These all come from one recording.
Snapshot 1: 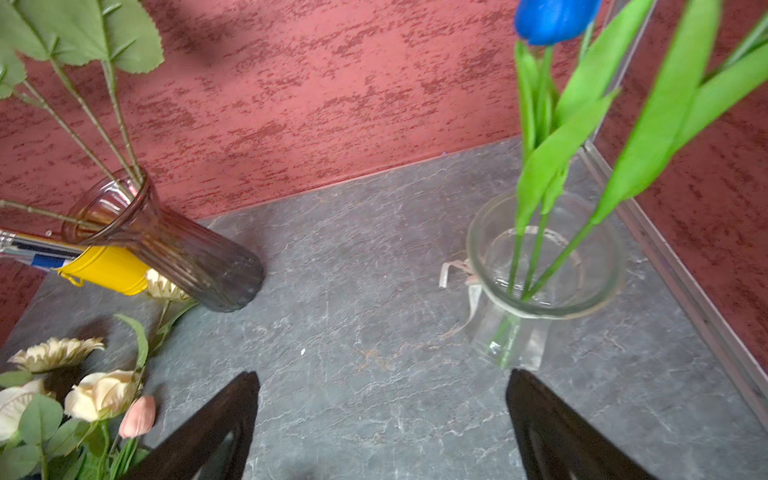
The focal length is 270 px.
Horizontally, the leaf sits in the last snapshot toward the right.
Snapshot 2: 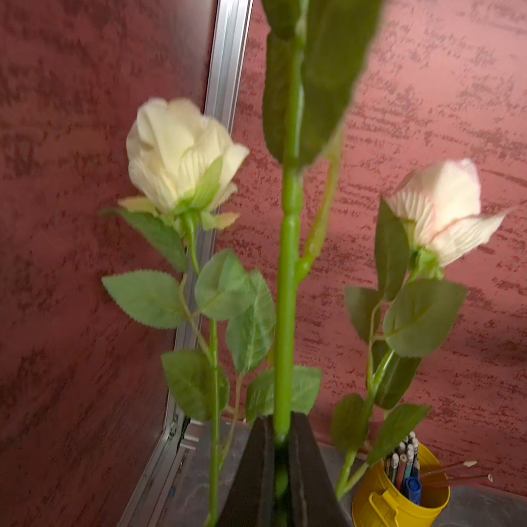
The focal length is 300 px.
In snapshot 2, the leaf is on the left.
